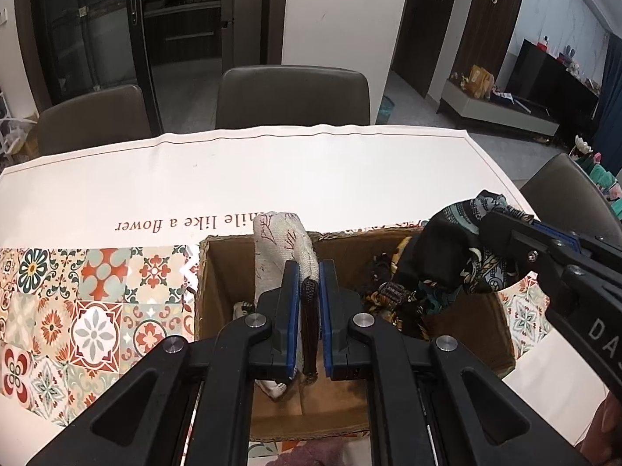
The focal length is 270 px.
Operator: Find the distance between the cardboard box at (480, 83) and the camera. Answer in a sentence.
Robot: From where the picture was taken, the cardboard box at (480, 83) is about 193.0 cm away.
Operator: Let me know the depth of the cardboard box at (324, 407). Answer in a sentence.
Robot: Looking through the camera, the cardboard box at (324, 407) is about 22.7 cm away.
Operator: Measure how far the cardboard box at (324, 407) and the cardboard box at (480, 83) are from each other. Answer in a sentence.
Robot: Measured in 3D, the distance from the cardboard box at (324, 407) to the cardboard box at (480, 83) is 264.5 cm.
